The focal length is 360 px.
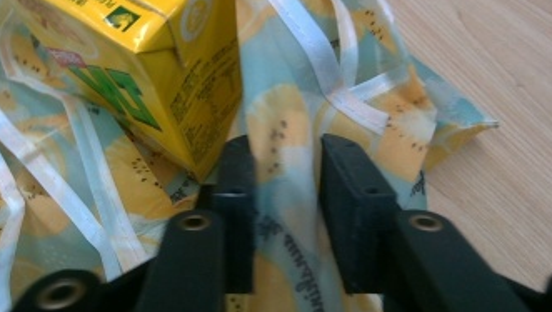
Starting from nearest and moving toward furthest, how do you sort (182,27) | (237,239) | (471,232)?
(237,239), (182,27), (471,232)

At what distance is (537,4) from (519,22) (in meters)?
0.02

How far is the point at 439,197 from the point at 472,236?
0.02 m

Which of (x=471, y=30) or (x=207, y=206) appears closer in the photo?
(x=207, y=206)

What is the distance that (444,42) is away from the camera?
0.22 meters

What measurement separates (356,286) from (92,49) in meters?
0.09

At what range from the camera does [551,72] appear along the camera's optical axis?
0.21 meters

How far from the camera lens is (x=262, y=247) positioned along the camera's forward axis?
0.09 meters

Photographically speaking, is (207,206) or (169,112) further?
(169,112)

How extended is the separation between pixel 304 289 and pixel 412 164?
0.241 feet

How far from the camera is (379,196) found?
0.08 meters

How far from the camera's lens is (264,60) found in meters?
0.10

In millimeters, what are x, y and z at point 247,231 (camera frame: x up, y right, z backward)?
(-16, -6, -77)

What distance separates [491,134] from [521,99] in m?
0.03

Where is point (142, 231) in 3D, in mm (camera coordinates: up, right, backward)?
(-32, -57, -151)

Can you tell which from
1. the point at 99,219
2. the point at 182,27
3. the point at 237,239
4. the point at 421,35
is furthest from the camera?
the point at 421,35

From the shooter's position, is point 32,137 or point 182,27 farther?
point 32,137

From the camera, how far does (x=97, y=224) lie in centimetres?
15.2

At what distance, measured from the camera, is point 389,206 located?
0.250ft

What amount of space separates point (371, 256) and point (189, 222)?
0.04 m

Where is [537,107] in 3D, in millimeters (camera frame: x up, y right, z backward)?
(27, 142, -203)

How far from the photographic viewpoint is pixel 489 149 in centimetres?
19.3

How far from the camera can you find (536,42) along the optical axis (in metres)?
0.22
